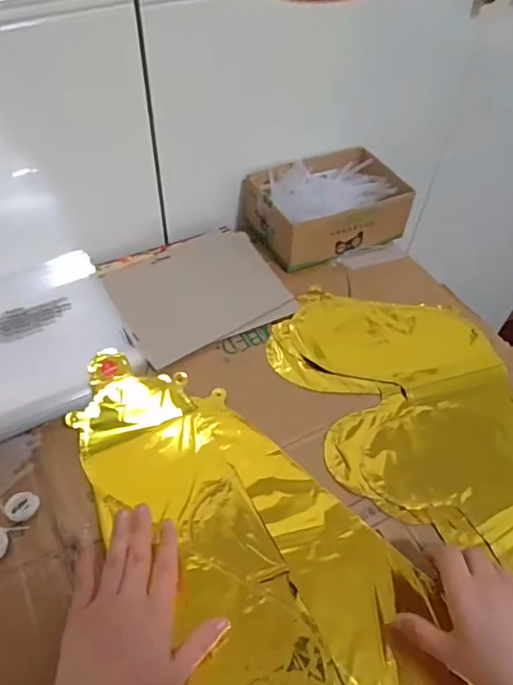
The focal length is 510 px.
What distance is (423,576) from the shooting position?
0.415m

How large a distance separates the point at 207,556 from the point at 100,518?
10.1 cm

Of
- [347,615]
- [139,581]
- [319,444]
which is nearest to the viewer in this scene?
[139,581]

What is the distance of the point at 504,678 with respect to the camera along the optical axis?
0.307 meters

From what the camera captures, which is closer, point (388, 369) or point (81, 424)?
point (81, 424)

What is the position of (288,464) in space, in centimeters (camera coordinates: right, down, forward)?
(3.1, 11.8, 47.9)

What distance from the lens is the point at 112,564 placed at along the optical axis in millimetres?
366

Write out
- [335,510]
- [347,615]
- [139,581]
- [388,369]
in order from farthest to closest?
1. [388,369]
2. [335,510]
3. [347,615]
4. [139,581]

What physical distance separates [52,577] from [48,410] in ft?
0.585

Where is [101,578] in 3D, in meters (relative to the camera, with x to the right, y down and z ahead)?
(-0.115, 0.176, 0.359)

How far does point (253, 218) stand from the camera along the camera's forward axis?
0.705m

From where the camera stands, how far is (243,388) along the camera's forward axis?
54.1 cm

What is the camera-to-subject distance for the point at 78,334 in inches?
22.23

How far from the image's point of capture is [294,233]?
0.620m

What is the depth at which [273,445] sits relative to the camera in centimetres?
48.8

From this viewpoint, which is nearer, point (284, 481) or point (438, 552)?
point (438, 552)

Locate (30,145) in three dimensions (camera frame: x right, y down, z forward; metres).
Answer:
(-0.241, -0.209, 0.555)

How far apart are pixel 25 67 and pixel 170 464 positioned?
16.11 inches

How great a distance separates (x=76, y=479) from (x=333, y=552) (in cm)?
24.4

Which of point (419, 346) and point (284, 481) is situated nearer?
point (284, 481)

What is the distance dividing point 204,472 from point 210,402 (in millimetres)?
81

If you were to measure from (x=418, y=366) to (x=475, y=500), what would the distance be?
0.507 feet

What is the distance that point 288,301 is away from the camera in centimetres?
62.2
